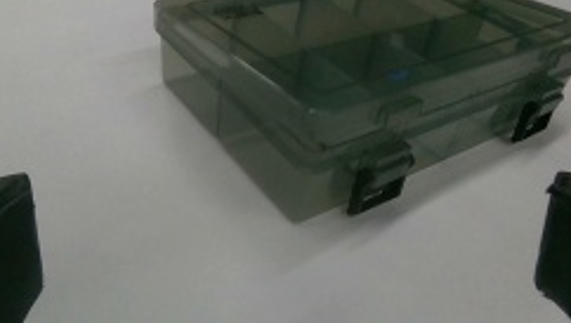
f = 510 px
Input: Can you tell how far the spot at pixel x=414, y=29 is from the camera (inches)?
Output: Looks like 11.6 inches.
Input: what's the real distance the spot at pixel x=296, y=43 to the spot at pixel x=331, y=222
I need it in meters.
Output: Roughly 0.090 meters in a straight line.
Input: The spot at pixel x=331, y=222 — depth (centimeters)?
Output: Roughly 22.1 centimeters.
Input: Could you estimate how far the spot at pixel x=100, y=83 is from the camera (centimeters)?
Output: Depth: 27.3 centimeters.
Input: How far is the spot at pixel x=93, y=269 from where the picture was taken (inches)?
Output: Maybe 7.2 inches.
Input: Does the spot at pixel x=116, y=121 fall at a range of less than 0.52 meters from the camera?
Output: Yes
